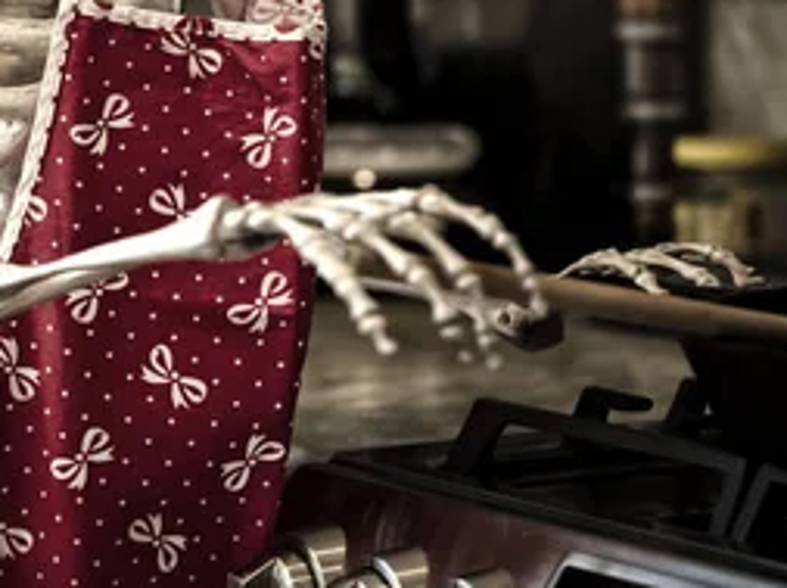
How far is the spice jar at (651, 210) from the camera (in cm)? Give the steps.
Endpoints: (650, 182), (650, 244)
Real size ≈ 5.1 cm
Size in the image = 244 − 182 = 62 px
Focal length ≈ 3000 px
Depth = focal length × real size ÷ size in the image = 3000 × 5.1 ÷ 62 = 246.8 cm
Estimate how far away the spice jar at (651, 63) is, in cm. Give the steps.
Endpoints: (651, 21), (651, 119)
Real size ≈ 8.2 cm
Size in the image = 119 − 21 = 98 px
Depth = focal length × real size ÷ size in the image = 3000 × 8.2 ÷ 98 = 251.0 cm
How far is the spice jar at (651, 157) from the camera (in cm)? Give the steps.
Endpoints: (650, 122), (650, 185)
Real size ≈ 5.2 cm
Size in the image = 185 − 122 = 63 px
Depth = focal length × real size ÷ size in the image = 3000 × 5.2 ÷ 63 = 247.6 cm
